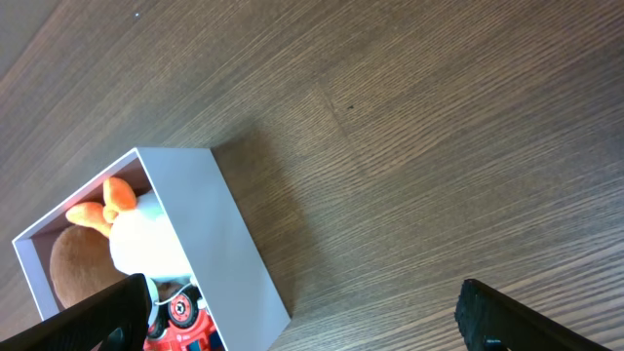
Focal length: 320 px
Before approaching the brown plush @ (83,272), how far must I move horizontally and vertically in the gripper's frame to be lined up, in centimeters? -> left by 20.9 centimeters, down by 13.1 centimeters
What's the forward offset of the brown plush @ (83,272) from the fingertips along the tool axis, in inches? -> 6.0 inches
